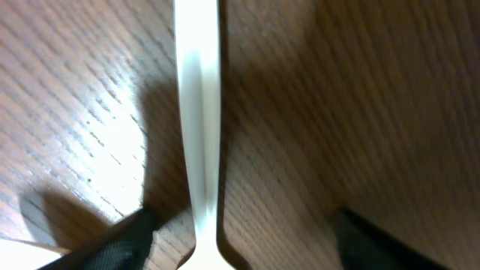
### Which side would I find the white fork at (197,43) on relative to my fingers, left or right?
Easy: left.

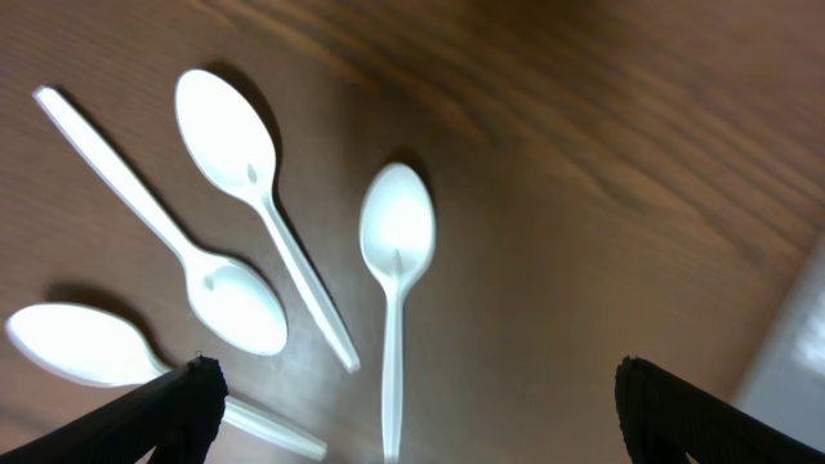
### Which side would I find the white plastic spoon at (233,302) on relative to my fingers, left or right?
Easy: left.

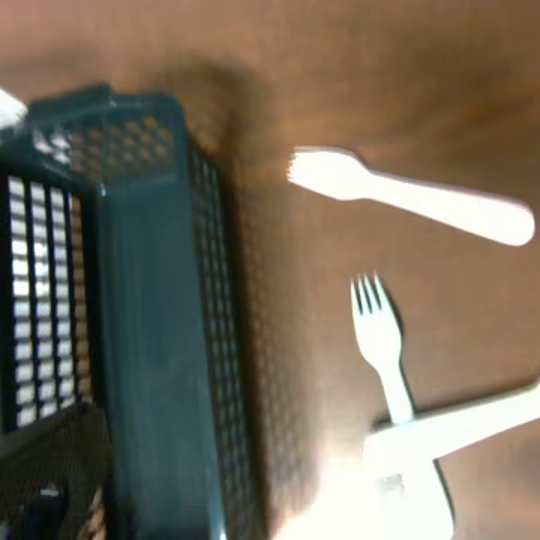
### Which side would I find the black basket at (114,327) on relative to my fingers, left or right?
Easy: left.

